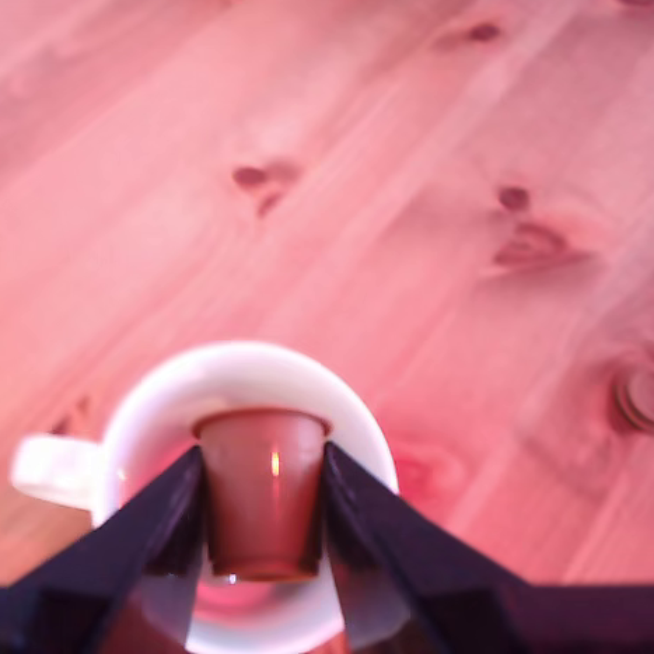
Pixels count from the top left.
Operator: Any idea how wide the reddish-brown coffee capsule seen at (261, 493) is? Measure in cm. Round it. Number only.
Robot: 2
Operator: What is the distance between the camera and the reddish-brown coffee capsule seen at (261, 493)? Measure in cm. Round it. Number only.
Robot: 11
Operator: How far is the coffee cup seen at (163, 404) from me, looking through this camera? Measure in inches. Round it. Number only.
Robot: 7
